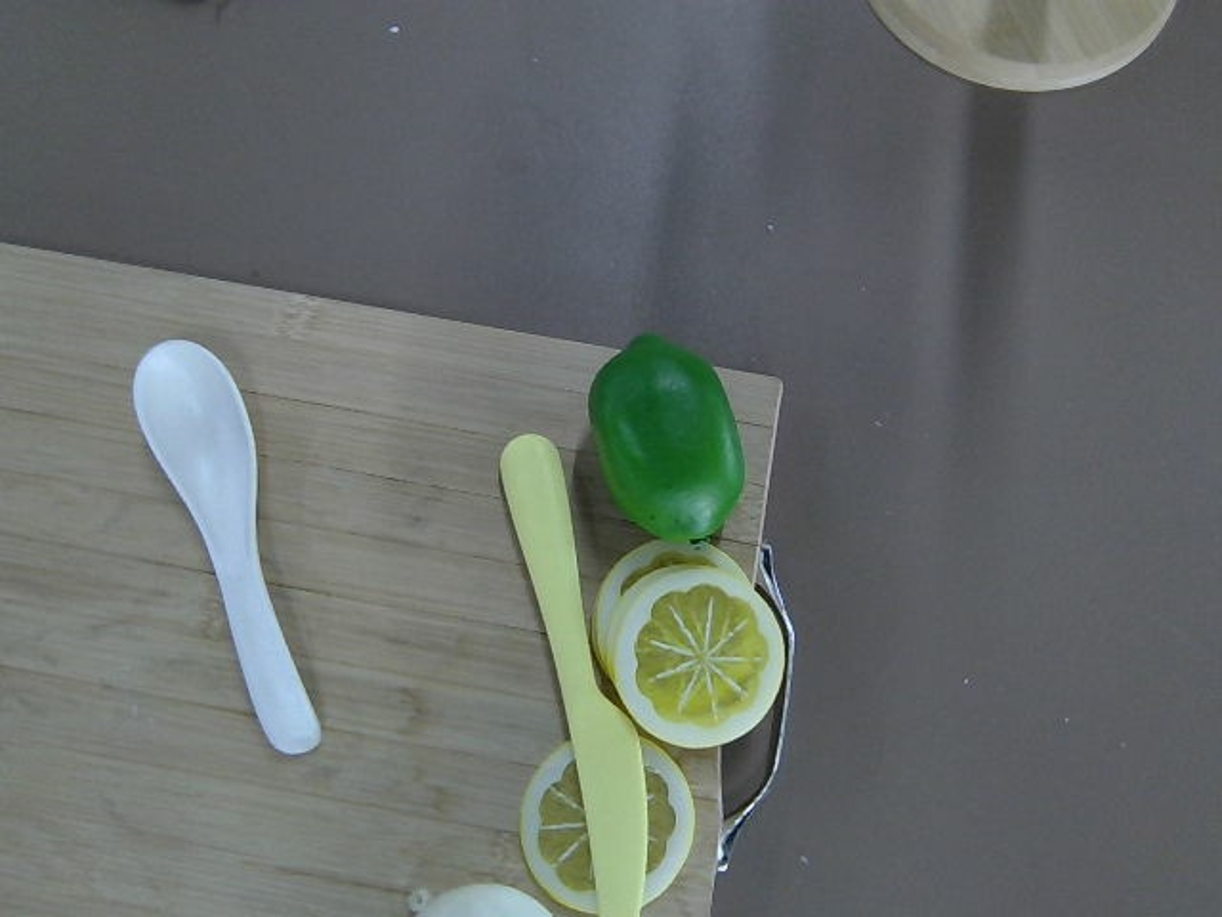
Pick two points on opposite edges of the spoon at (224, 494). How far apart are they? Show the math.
True size ~ 14.9 cm
Edge pixels: (163, 342), (320, 734)
Size in the image = sqrt((320 - 163)**2 + (734 - 342)**2) = 422 px
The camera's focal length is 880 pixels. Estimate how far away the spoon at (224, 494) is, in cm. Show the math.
Depth = focal length * true size / size in the image = 880 * 14.9 / 422 = 31.1 cm
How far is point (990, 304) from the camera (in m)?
0.36
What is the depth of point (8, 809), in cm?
30.2
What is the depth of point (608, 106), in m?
0.37
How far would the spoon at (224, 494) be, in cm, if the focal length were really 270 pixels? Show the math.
Depth = focal length * true size / size in the image = 270 * 14.9 / 422 = 9.5 cm
